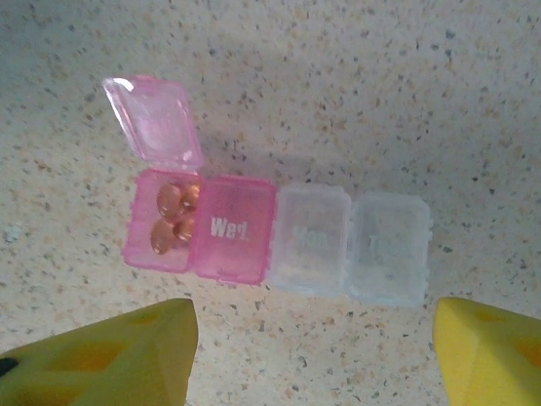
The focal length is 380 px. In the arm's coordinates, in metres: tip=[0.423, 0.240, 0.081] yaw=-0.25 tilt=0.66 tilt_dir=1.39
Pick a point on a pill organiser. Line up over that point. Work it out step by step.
Pill organiser: at (278, 229)
Going straight down, the gripper lands at: (320, 296)
Error right in the picture ≈ -0.015 m
Error up in the picture ≈ 0.024 m
Picture right, in the arm's axes = (cos(yaw), sin(yaw)) = (cos(-0.25), sin(-0.25)) = (0.969, -0.247)
Picture up, in the arm's axes = (-sin(yaw), cos(yaw)) = (0.247, 0.969)
Move = error right · picture right + error up · picture up = -0.015 · (0.969, -0.247) + 0.024 · (0.247, 0.969) = (-0.009, 0.027) m
Target = tip + move = (0.423, 0.240) + (-0.009, 0.027) = (0.414, 0.267) m
Length of the move = √((-0.009)² + 0.027²) = 0.028 m
Lined up before the move (within 0.02 m)? 0.028 ≥ 0.02, so no
